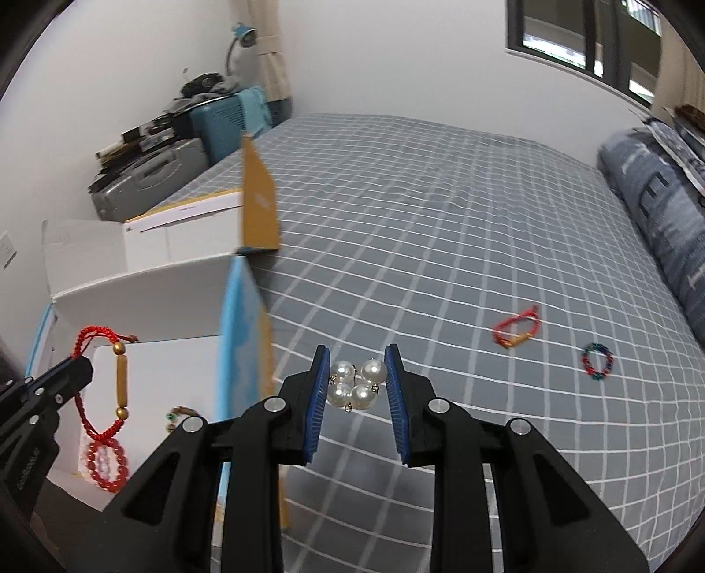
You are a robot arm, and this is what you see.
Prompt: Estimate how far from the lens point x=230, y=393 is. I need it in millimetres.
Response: Point x=230, y=393 sits about 149 millimetres away.

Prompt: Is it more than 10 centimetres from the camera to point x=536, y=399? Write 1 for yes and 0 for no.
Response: 1

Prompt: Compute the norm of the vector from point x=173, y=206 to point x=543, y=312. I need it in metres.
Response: Somewhere around 0.655 metres.

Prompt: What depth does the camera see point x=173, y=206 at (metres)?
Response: It's about 0.410 metres away.

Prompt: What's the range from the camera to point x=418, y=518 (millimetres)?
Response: About 168 millimetres from the camera.

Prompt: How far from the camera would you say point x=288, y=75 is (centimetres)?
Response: 97.6 centimetres or so.

